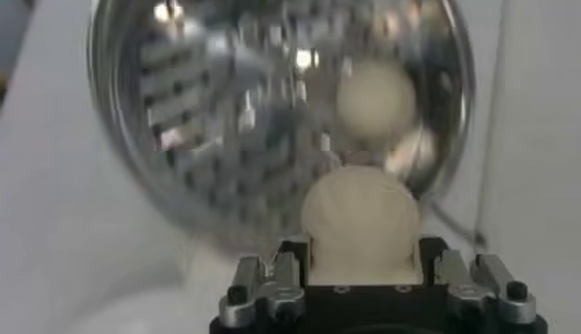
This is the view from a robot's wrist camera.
Query: Need depth of the surface at 224,205 from the camera.
Result: The camera is separated from the surface at 224,205 by 0.369 m.
Query: Give the depth of the surface at 455,330 relative to the camera.
Result: The distance between the lens and the surface at 455,330 is 0.141 m.
Query: What's the length of the vector from the surface at 80,36 to the surface at 387,266?
Result: Between the surface at 80,36 and the surface at 387,266, the distance is 0.438 m.
Query: Which one is more in the foreground, the surface at 387,266 or the surface at 533,254?
Result: Of the surface at 387,266 and the surface at 533,254, the lower depth value goes to the surface at 387,266.
